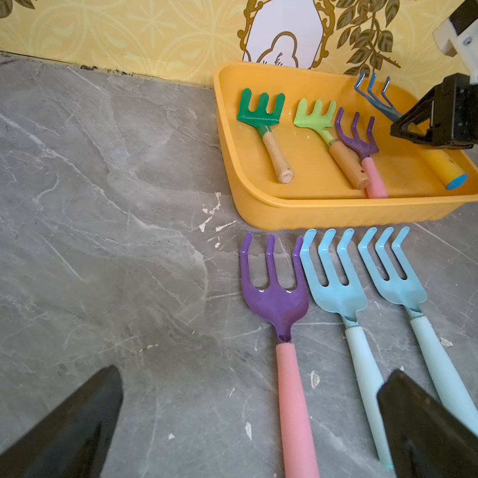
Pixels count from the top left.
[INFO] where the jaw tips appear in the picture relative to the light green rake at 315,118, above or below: below
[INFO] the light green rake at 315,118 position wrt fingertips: right 4.6 inches / up 1.5 inches / forward 16.6 inches
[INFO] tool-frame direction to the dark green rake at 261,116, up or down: up
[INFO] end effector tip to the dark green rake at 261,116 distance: 15.7 inches
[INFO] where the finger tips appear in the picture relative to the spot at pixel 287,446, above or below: above
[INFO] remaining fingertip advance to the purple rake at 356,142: 15.7 inches
